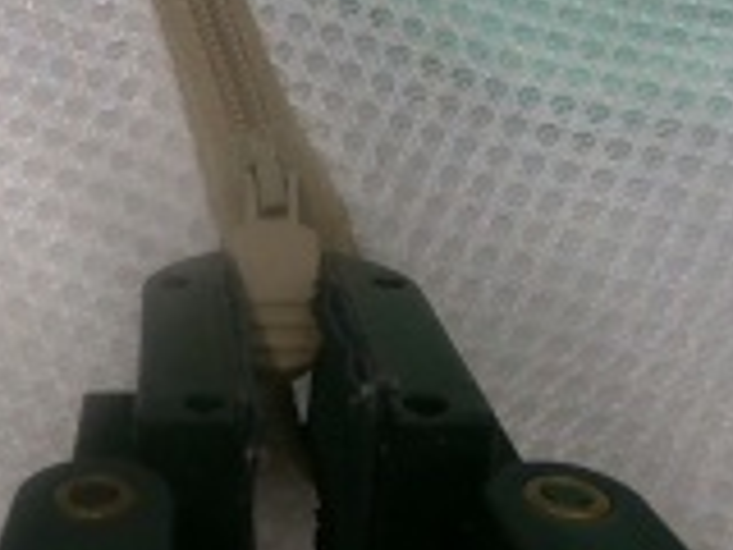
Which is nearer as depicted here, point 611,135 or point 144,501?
point 144,501

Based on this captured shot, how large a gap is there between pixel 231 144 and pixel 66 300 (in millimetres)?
25

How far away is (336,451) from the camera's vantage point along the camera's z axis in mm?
87

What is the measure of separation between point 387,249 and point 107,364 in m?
0.04

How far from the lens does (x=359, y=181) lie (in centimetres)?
11.7

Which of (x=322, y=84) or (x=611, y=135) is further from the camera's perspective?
(x=611, y=135)

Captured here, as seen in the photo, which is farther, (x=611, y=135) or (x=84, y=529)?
(x=611, y=135)

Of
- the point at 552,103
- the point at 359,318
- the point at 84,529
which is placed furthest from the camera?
the point at 552,103

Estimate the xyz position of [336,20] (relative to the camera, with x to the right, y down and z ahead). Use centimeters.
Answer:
(-0.4, -3.1, 12.3)

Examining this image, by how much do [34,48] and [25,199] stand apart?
0.02m

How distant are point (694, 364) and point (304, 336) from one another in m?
0.05

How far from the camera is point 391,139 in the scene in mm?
120

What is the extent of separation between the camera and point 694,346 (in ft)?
0.40

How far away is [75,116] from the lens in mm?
112

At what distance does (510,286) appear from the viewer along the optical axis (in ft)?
0.39

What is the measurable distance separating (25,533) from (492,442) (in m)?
0.03

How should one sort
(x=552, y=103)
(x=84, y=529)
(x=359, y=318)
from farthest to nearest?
(x=552, y=103)
(x=359, y=318)
(x=84, y=529)

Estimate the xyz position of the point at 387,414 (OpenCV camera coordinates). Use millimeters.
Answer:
(1, 11, 77)

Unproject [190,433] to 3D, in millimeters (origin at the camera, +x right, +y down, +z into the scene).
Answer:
(-13, 12, 75)

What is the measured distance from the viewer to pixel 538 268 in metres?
0.12

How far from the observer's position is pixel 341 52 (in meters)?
0.12

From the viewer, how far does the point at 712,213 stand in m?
0.14
